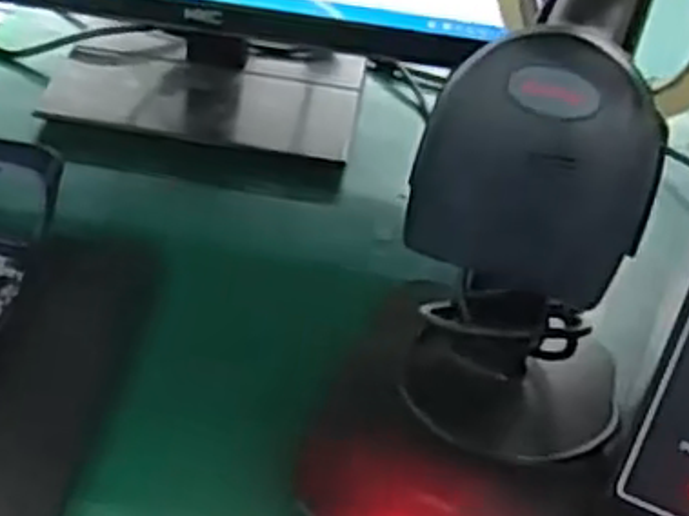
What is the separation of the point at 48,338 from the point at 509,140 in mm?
281

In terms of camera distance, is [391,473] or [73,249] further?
[73,249]

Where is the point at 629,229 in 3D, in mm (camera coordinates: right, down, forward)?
(87, -9, 337)

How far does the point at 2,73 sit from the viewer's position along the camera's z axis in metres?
0.730

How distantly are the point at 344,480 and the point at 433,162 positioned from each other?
0.622 ft

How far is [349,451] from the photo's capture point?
48.1 centimetres

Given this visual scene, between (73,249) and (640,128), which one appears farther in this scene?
(73,249)

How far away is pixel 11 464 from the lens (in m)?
0.453

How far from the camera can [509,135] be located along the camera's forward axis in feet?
1.049

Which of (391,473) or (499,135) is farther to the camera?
(391,473)

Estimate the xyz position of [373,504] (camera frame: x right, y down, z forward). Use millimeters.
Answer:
(12, 107, 467)

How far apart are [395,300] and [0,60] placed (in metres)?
0.374

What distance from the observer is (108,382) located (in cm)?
50.7

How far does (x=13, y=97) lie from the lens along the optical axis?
707mm

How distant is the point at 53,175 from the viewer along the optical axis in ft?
1.816

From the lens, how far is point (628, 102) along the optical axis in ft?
1.040

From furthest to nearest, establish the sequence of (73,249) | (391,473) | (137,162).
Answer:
(137,162), (73,249), (391,473)

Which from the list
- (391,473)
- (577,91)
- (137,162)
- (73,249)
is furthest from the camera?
(137,162)

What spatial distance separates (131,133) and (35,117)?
0.079 metres

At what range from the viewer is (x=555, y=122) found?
31.6 centimetres

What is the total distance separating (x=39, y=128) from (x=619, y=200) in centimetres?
46.5

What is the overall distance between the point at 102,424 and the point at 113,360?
39mm

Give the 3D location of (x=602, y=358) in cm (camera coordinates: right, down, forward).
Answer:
(12.7, 5.0, 54.5)
